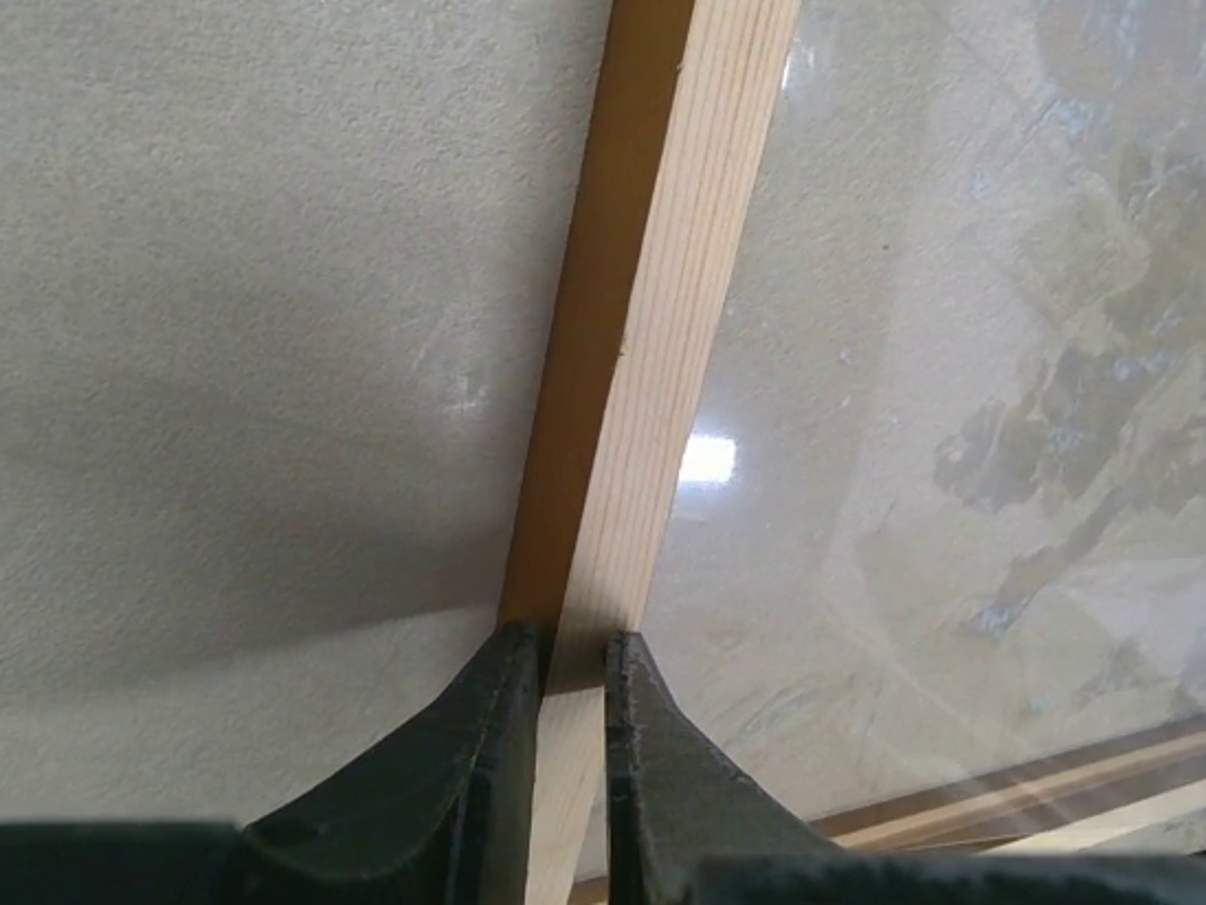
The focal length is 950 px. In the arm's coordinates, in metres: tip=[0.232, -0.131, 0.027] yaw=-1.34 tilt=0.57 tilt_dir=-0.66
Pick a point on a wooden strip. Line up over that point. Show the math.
Wooden strip: at (701, 16)
Spot straight below the gripper: (532, 591)
Gap right in the picture: about 0.018 m
Gap up in the picture: about 0.088 m
Picture right, in the arm's axes = (cos(yaw), sin(yaw)) = (cos(-1.34), sin(-1.34)) = (0.229, -0.973)
Picture up, in the arm's axes = (-sin(yaw), cos(yaw)) = (0.973, 0.229)
Move = gap right * picture right + gap up * picture up = 0.018 * (0.229, -0.973) + 0.088 * (0.973, 0.229) = (0.090, 0.003) m
Target = tip + move = (0.232, -0.131) + (0.090, 0.003) = (0.322, -0.128) m
Length of the move = sqrt(0.090^2 + 0.003^2) = 0.090 m
Lined up before moving (within 0.02 m)? 0.090 >= 0.02, so no
